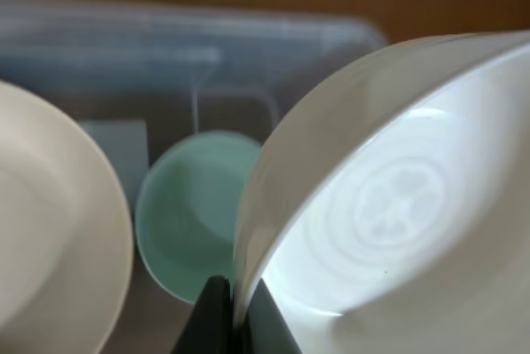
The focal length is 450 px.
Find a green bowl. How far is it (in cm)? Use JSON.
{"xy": [193, 183], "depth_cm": 32.9}
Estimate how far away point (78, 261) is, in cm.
29.1
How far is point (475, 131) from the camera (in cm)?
13.4
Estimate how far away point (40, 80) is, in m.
0.314
